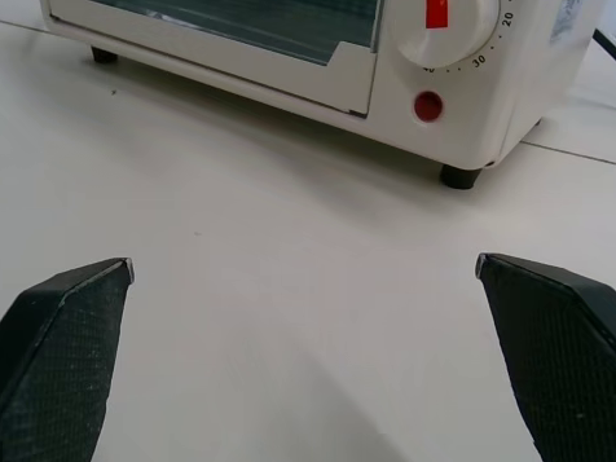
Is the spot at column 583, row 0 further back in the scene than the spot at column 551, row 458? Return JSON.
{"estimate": true}
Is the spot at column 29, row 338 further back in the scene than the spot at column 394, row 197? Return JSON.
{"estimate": false}
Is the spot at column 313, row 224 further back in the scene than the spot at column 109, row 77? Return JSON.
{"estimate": false}
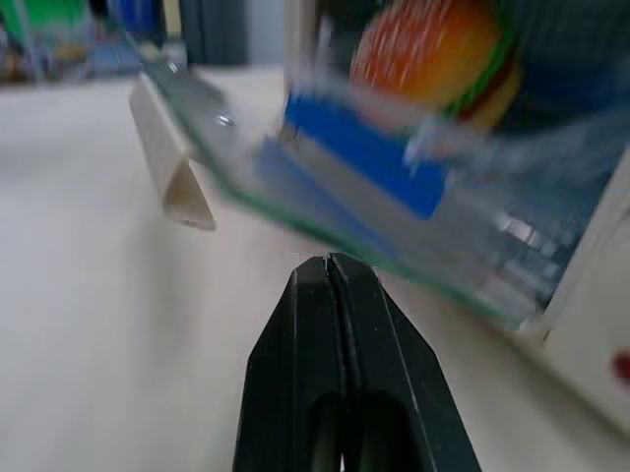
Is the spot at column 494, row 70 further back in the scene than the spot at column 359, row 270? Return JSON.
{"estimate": true}
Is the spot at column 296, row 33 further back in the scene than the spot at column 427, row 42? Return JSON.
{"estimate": true}
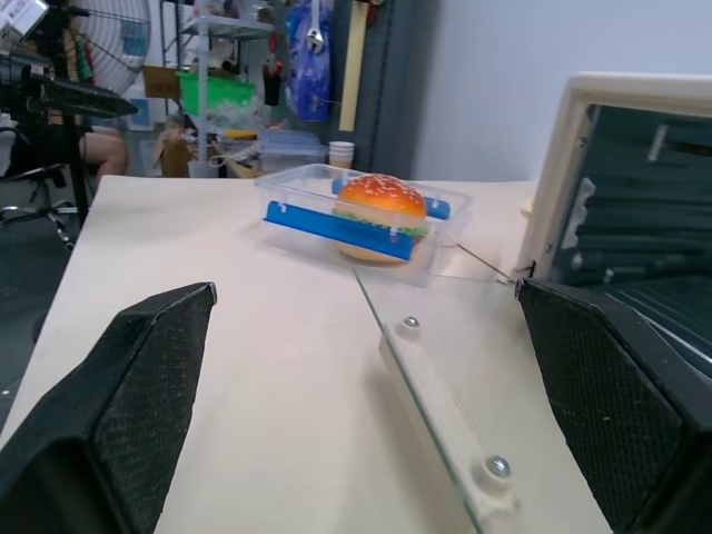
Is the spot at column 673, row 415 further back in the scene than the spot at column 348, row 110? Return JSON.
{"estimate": false}
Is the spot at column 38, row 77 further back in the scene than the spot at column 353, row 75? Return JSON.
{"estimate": false}
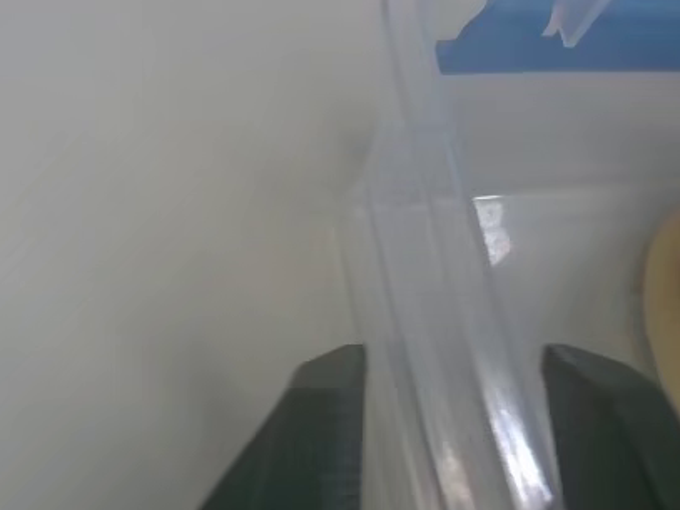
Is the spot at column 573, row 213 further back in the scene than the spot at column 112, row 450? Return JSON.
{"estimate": true}
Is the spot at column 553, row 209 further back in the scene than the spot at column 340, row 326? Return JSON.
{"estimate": true}
